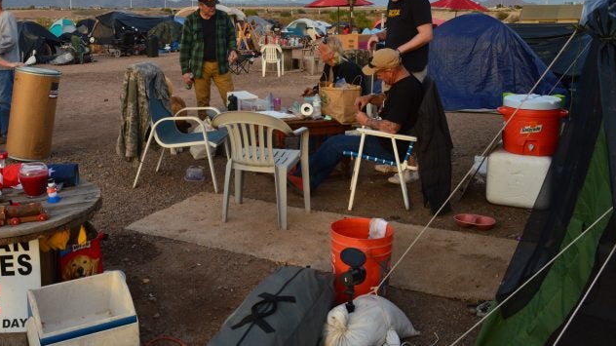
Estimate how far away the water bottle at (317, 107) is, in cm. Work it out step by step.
Opposite edges: (316, 94), (317, 118)
True size ≈ 21.3 cm
Size in the image = sqrt((317 - 316)^2 + (118 - 94)^2) = 24 px
Focal length ≈ 650 px
Depth = focal length * true size / size in the image = 650 * 21.3 / 24 = 576.9 cm
